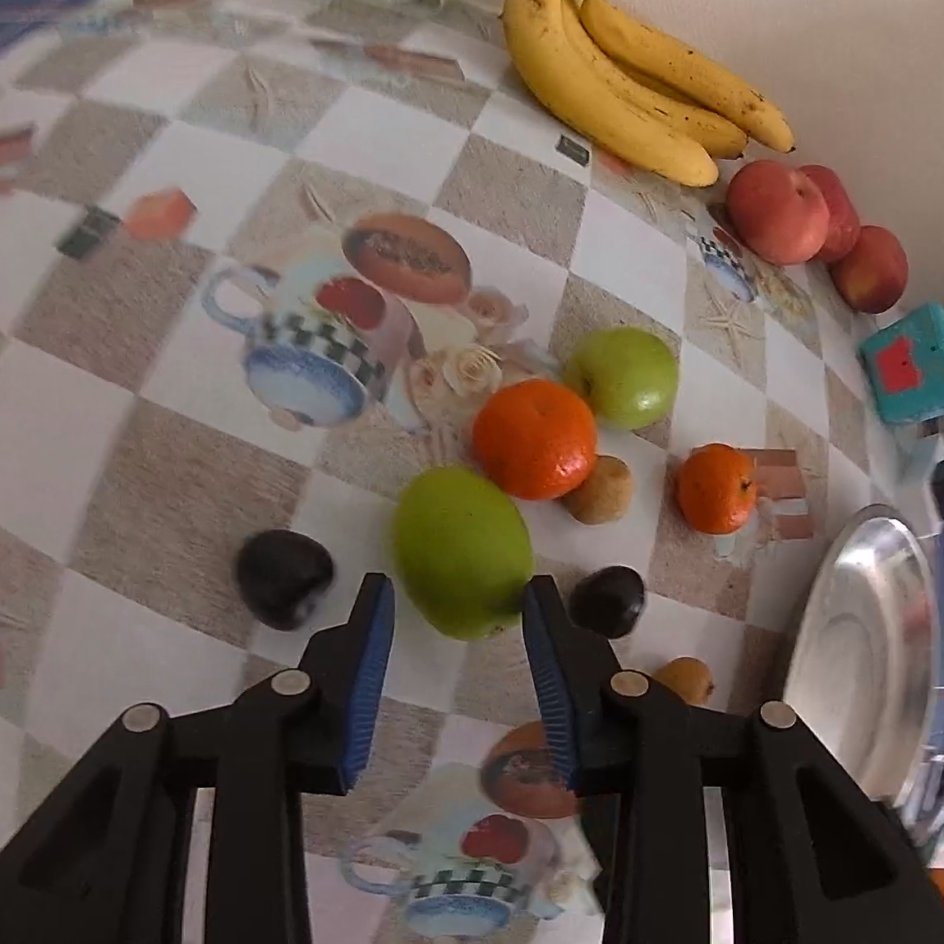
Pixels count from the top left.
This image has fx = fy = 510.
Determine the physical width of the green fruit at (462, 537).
35 mm
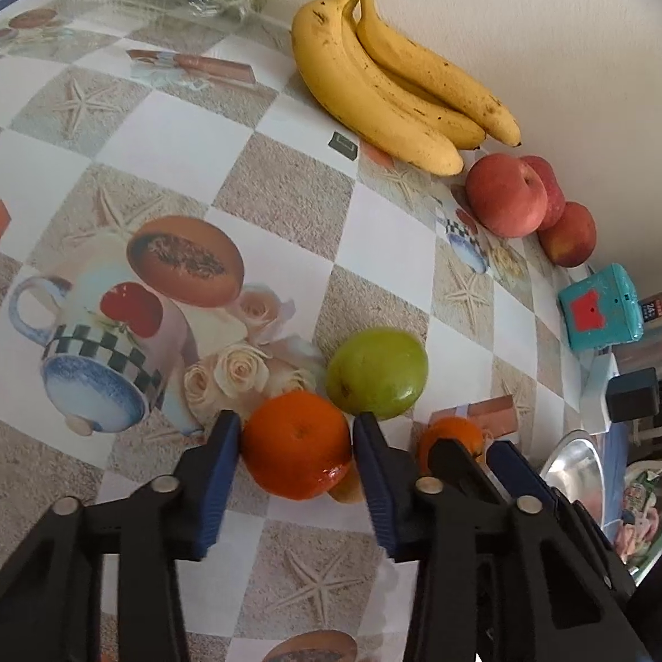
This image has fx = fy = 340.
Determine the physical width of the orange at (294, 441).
38 mm
